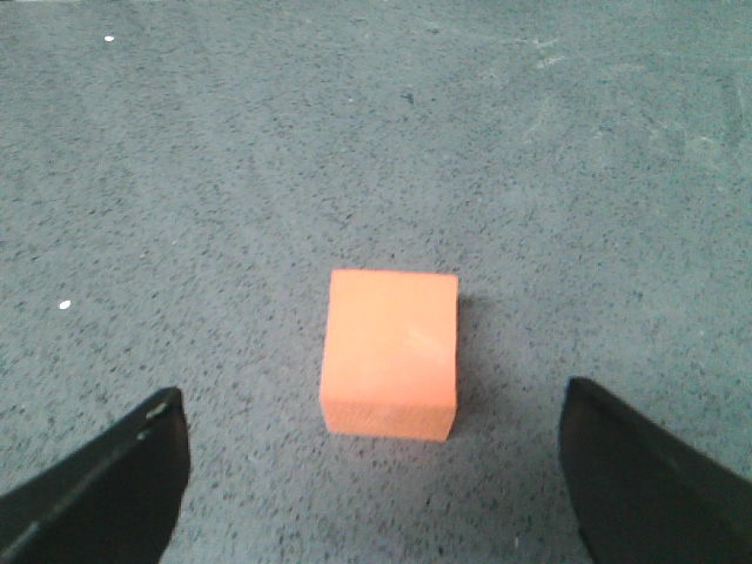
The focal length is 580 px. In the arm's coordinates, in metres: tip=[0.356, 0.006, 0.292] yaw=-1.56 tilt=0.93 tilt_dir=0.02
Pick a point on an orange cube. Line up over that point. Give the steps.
Orange cube: at (390, 347)
Spot straight below the gripper: (395, 547)
Gap right in the image: about 0.001 m
Gap up in the image: about 0.072 m
Image right, in the arm's axes = (cos(yaw), sin(yaw)) = (cos(-1.56), sin(-1.56)) = (0.011, -1.000)
Image up, in the arm's axes = (-sin(yaw), cos(yaw)) = (1.000, 0.011)
Move = gap right * image right + gap up * image up = 0.001 * (0.011, -1.000) + 0.072 * (1.000, 0.011) = (0.072, 0.000) m
Goal = tip + move = (0.356, 0.006) + (0.072, 0.000) = (0.428, 0.006) m
Distance to move = sqrt(0.072^2 + 0.000^2) = 0.072 m
Lined up already (within 0.02 m)? 0.072 >= 0.02, so no
